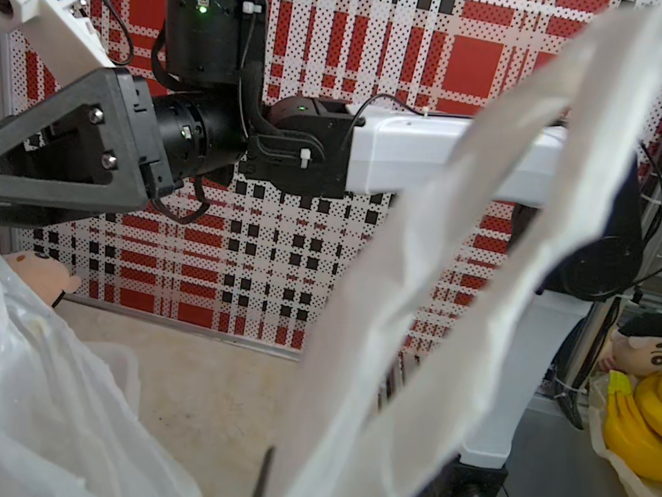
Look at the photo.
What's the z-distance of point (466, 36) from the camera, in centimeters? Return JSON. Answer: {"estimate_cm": 64.2}
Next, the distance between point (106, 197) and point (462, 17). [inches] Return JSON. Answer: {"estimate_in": 22.7}
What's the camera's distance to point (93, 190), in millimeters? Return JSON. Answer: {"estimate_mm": 207}
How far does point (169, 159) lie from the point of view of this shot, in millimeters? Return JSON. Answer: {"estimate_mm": 258}
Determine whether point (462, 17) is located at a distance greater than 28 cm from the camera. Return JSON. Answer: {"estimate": true}
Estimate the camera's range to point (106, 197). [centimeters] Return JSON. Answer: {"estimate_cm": 21.1}
